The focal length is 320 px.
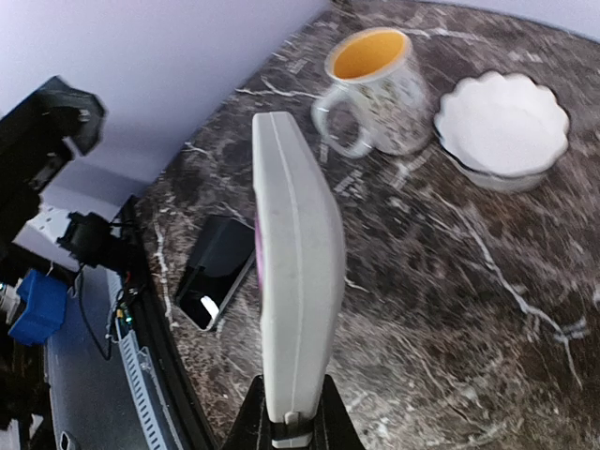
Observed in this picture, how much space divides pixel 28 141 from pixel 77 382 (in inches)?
22.93

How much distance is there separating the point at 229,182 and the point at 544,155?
17.11 inches

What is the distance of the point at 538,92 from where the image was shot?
0.240 metres

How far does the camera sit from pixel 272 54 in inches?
27.96

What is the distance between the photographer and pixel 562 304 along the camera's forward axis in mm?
194

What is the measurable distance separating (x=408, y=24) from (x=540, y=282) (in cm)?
46.1

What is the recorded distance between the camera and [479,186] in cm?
27.5

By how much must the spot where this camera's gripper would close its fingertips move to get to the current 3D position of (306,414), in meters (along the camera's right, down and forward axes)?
(0.003, -0.007, -0.026)

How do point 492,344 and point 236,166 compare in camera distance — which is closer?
point 492,344

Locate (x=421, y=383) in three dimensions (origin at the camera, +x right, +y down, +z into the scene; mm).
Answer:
(110, 133, 234)

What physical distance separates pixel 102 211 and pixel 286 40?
2.025 ft

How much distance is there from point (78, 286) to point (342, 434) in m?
0.847

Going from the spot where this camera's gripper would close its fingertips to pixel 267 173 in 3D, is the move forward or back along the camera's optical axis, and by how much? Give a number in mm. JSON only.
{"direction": "back", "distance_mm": 32}

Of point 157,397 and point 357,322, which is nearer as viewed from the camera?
point 357,322

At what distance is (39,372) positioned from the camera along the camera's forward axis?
2.139 feet

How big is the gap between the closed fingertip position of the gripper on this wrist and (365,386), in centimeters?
20.0

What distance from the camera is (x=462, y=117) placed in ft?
0.979

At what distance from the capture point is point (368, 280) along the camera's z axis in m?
0.306

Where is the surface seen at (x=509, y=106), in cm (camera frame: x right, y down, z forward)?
(24.0, -13.1, 28.0)

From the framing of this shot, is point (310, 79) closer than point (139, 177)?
Yes

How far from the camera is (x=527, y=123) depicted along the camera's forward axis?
262 mm

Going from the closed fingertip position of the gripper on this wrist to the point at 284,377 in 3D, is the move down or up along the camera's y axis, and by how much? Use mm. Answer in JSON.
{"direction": "up", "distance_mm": 21}

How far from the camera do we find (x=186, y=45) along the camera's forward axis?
23.67 inches

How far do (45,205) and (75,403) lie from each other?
1.335 feet

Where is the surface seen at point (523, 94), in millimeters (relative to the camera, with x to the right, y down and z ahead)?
(245, -139, 258)

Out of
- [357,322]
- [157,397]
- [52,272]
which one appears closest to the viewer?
[357,322]

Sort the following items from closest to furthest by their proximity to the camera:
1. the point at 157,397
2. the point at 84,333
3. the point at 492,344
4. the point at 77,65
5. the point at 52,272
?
the point at 492,344
the point at 157,397
the point at 77,65
the point at 84,333
the point at 52,272
